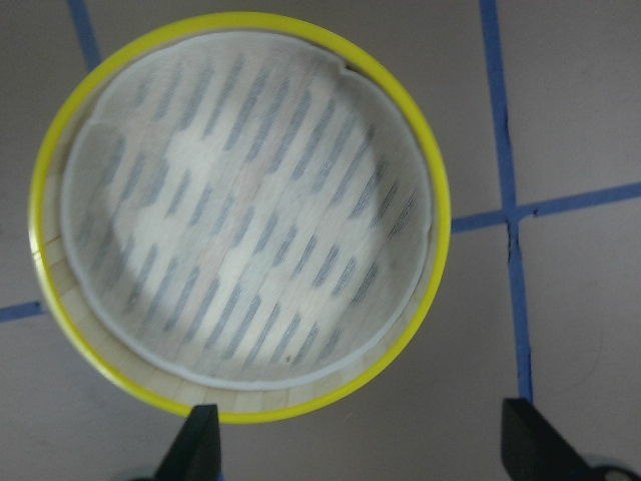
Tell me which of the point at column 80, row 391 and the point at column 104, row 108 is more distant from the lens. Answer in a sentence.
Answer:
Depth comparison of the point at column 80, row 391 and the point at column 104, row 108: the farther is the point at column 80, row 391.
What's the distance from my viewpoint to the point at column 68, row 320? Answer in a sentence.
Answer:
The point at column 68, row 320 has a depth from the camera of 26.1 cm.
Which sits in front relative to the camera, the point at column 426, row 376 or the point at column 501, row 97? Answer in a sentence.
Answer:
Of the point at column 426, row 376 and the point at column 501, row 97, the camera is closer to the point at column 501, row 97.
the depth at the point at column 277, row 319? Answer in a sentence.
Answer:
Relative to the camera, the point at column 277, row 319 sits at a depth of 29.7 cm.
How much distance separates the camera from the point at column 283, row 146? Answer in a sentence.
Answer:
The z-distance from the camera to the point at column 283, row 146 is 27.4 cm.
